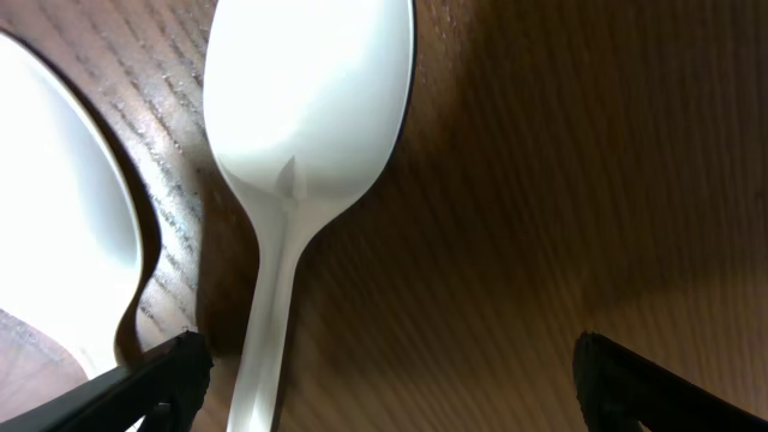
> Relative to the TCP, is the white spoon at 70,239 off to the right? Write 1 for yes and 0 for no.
0
